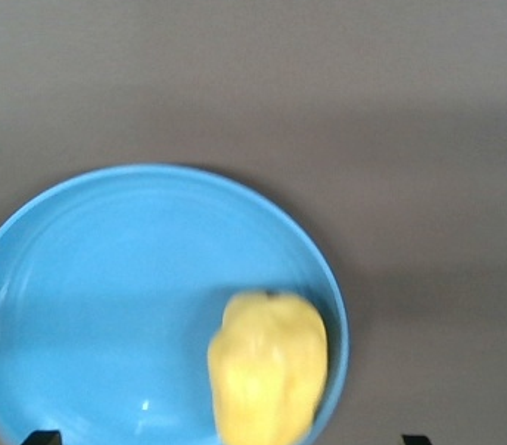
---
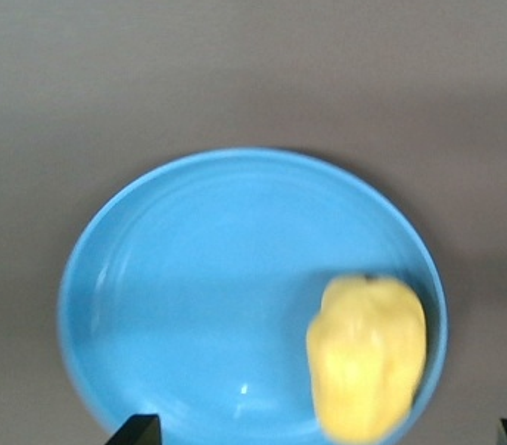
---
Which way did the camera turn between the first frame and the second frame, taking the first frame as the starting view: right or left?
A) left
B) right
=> A
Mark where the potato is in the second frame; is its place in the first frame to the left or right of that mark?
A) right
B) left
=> B
